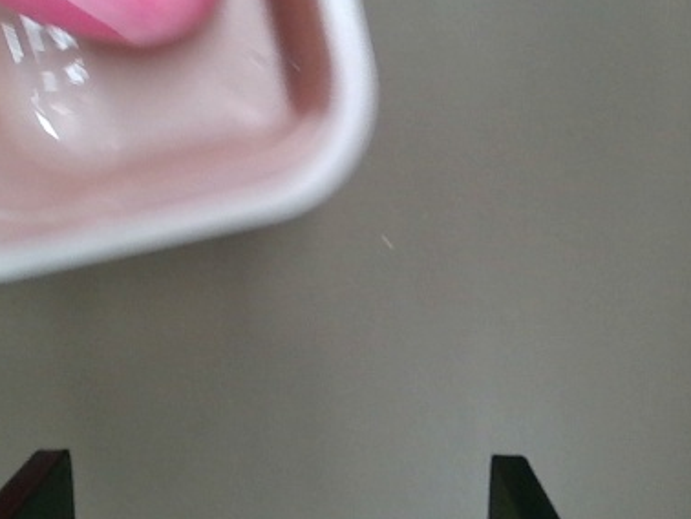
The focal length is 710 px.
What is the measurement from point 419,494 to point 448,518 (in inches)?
1.21

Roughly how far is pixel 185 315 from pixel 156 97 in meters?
0.148

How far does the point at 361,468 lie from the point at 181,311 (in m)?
0.173

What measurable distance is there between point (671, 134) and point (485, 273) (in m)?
0.146

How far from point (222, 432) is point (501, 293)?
21.8 cm

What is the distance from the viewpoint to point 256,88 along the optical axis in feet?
1.359

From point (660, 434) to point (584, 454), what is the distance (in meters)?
0.056

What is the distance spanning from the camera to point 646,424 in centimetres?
51.4

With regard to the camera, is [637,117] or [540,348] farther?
[540,348]

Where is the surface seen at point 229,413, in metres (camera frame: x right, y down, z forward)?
(-0.082, 0.108, 0.502)

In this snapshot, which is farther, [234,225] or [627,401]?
[627,401]

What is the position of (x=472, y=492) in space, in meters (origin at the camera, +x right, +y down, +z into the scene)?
(0.093, 0.170, 0.529)

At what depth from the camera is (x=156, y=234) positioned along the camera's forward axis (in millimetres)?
305

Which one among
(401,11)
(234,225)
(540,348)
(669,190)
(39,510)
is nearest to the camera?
(39,510)

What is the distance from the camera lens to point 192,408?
50.0 cm

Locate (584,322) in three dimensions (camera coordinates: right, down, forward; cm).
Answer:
(16.2, 4.2, 48.6)

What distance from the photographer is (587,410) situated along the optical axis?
1.669 feet

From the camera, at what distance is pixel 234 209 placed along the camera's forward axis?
1.008 ft

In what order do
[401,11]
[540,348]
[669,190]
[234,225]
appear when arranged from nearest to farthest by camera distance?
[234,225], [401,11], [669,190], [540,348]

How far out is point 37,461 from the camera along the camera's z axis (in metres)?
0.144

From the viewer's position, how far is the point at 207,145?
42.0 centimetres

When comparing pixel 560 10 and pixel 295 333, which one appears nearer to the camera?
pixel 560 10

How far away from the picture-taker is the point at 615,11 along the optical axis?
0.418 meters
